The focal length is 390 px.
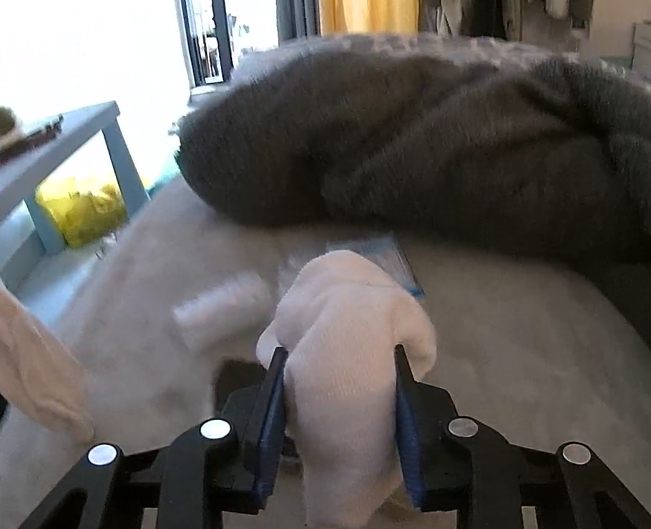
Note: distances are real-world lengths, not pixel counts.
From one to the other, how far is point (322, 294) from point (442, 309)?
6.39 inches

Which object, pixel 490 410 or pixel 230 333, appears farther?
pixel 230 333

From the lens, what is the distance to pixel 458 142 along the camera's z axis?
9.47 inches

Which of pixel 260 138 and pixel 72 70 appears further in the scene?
pixel 72 70

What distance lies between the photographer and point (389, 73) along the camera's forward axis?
0.890ft

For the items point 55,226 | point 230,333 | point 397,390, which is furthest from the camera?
point 55,226

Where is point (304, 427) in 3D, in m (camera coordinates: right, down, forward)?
(-0.006, 0.043, 0.094)

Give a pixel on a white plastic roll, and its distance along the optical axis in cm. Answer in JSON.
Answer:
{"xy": [221, 307], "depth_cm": 21.8}

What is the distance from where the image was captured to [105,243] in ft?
3.38

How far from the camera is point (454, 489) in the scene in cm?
6.3

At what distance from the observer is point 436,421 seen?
0.08 m

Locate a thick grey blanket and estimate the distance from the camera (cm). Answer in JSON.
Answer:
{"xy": [496, 161], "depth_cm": 24.4}

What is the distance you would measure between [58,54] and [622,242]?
1639 mm

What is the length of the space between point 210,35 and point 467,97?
7.463ft

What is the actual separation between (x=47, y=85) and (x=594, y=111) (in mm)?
1522

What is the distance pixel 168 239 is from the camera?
31.8 cm

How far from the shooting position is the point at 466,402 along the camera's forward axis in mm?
197

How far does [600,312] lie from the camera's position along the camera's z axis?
0.790ft

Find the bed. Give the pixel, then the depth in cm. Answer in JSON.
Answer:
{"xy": [527, 335], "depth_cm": 23.1}

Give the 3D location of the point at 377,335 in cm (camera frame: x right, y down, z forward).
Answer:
(1.4, 1.9, 10.2)
